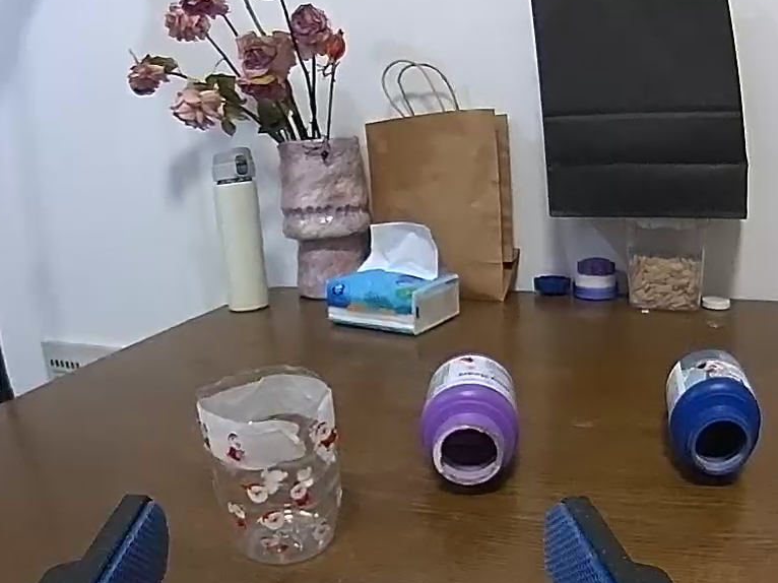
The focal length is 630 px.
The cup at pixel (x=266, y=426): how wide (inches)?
2.6 in

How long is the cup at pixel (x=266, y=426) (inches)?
4.4 in

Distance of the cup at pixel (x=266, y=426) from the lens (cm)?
29.3 cm

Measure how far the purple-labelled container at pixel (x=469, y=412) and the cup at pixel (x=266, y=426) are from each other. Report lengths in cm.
13.3 cm

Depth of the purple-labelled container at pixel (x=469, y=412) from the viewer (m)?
0.368 m

